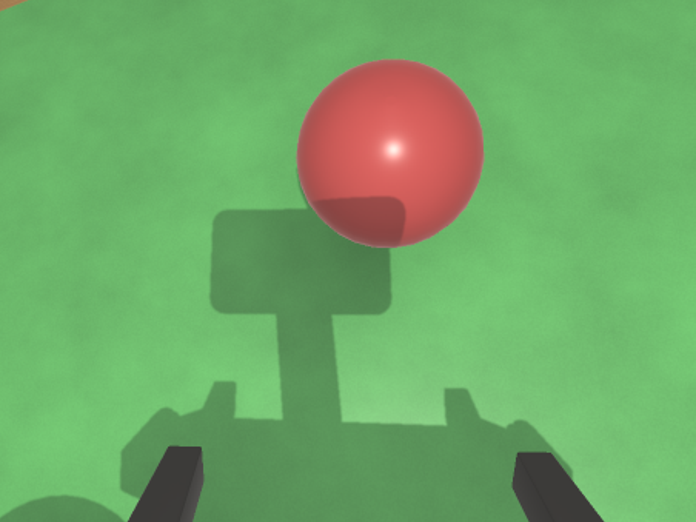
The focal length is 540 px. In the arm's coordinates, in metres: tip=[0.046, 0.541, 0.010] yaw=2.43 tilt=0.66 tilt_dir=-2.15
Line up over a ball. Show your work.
Ball: pixel (390, 153)
Going straight down, the gripper lands at: (362, 460)
Offset right in the picture ≈ 0.012 m
Offset up in the picture ≈ 0.089 m
Picture right, in the arm's axes = (cos(yaw), sin(yaw)) = (cos(2.43), sin(2.43)) = (-0.757, 0.653)
Picture up, in the arm's axes = (-sin(yaw), cos(yaw)) = (-0.653, -0.757)
Move = offset right * picture right + offset up * picture up = 0.012 * (-0.757, 0.653) + 0.089 * (-0.653, -0.757) = (-0.067, -0.060) m
Target = tip + move = (0.046, 0.541) + (-0.067, -0.060) = (-0.021, 0.481) m
Length of the move = sqrt((-0.067)^2 + (-0.060)^2) = 0.090 m
Lined up before the move (within 0.02 m)? 0.090 >= 0.02, so no
